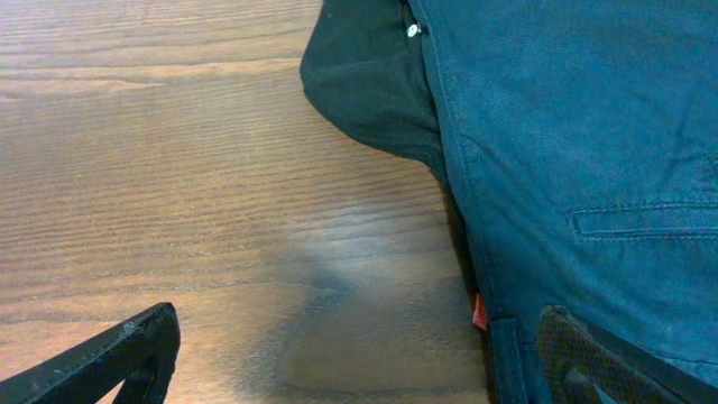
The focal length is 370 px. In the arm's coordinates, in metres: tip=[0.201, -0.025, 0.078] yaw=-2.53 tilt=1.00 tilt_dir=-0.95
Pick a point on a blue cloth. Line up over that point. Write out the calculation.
Blue cloth: at (574, 82)
Spot straight below the gripper: (358, 378)
Offset right in the picture ≈ 0.132 m
Offset up in the picture ≈ 0.159 m
Picture right, in the arm's axes = (cos(yaw), sin(yaw)) = (cos(-2.53), sin(-2.53)) = (-0.819, -0.574)
Picture up, in the arm's axes = (-sin(yaw), cos(yaw)) = (0.574, -0.819)
Move = offset right × picture right + offset up × picture up = 0.132 × (-0.819, -0.574) + 0.159 × (0.574, -0.819) = (-0.017, -0.206) m
New position = tip + move = (0.201, -0.025) + (-0.017, -0.206) = (0.184, -0.231) m
Distance to move = √((-0.017)² + (-0.206)²) = 0.207 m
Lined up before moving (within 0.02 m)? 0.207 ≥ 0.02, so no
